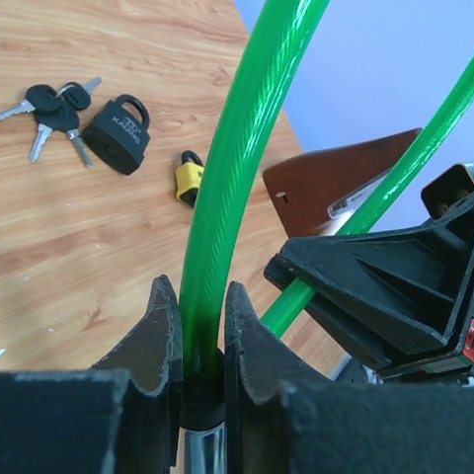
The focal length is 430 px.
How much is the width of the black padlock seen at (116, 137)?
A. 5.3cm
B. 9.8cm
A
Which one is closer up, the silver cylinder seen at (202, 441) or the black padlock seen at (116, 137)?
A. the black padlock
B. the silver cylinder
B
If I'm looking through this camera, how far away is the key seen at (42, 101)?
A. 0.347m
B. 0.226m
A
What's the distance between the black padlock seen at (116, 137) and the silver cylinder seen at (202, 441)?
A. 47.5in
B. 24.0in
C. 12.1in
C
